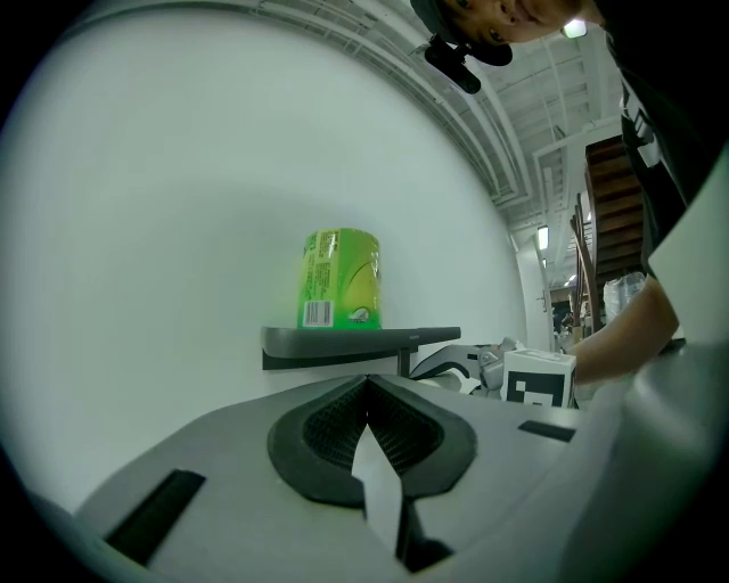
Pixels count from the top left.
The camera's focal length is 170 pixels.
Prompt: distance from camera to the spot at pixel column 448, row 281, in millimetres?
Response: approx. 475 millimetres

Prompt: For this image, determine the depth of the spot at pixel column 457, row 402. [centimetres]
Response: approx. 6.2 centimetres

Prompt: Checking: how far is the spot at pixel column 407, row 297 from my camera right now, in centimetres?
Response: approx. 34.3 centimetres

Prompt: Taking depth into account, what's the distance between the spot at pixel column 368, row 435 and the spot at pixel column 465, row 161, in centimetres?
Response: approx. 208.7 centimetres

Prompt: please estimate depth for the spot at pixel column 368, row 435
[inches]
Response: approx. 9.2 inches

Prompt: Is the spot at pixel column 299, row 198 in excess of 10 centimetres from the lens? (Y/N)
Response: Y

